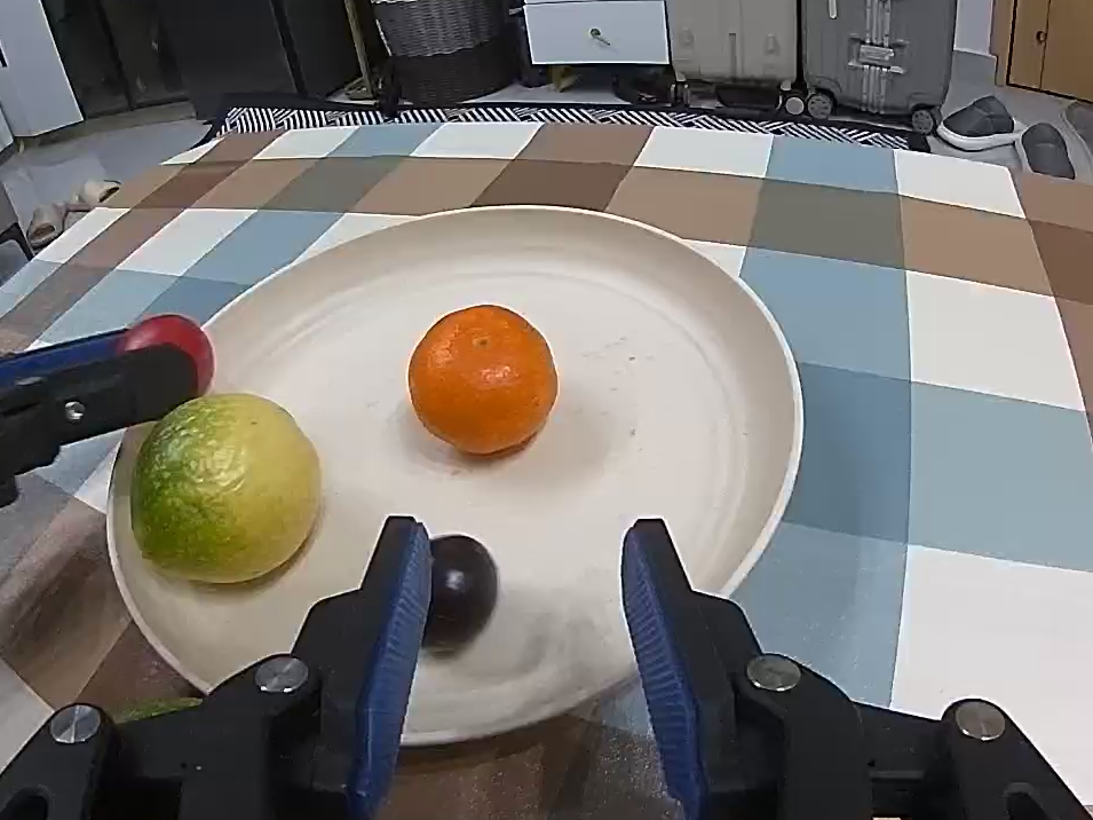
gripper aperture needed for the orange?
[A] 1.1 cm
[B] 0.5 cm
[C] 2.1 cm
[D] 4.1 cm
Answer: D
Between the plate and the small dark fruit at x=459, y=592, which is at greater depth?
[A] the plate
[B] the small dark fruit
Answer: A
Compare the depth of the green-yellow citrus and the red fruit at x=172, y=338; which is closer to the camera?
[A] the green-yellow citrus
[B] the red fruit
Answer: A
How far from the camera would you say the table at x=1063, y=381 is?
[A] 8.6 cm
[B] 18.7 cm
Answer: B
